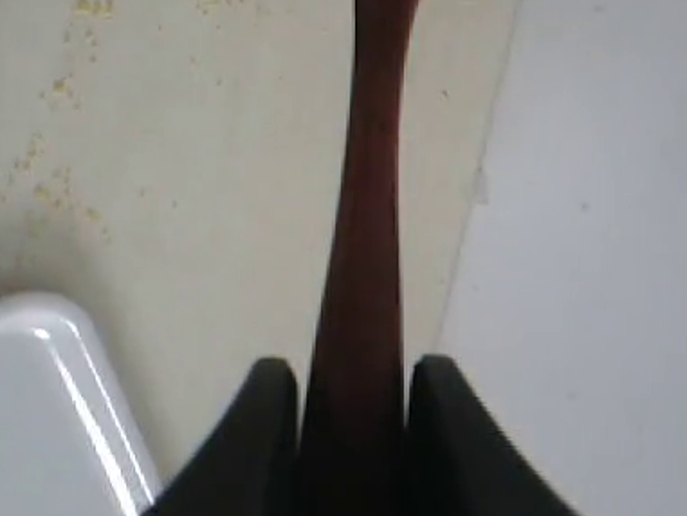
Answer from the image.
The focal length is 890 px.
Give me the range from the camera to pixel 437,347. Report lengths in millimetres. about 535 millimetres
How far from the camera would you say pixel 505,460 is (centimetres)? about 9.2 centimetres
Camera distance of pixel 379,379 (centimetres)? about 10.2 centimetres
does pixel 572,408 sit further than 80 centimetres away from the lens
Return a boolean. false
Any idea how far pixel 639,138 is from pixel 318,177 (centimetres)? about 16.2 centimetres
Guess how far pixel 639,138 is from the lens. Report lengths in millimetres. about 433 millimetres
